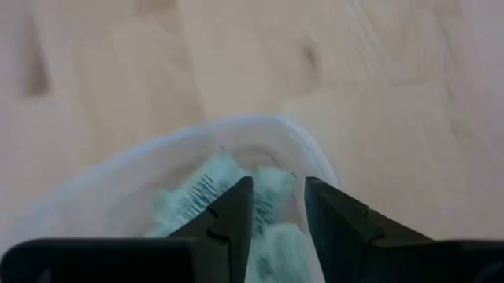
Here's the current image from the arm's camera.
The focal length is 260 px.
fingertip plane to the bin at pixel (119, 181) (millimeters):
43
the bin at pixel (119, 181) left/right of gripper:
left
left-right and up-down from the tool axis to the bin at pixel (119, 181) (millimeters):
left by 93 / down by 22
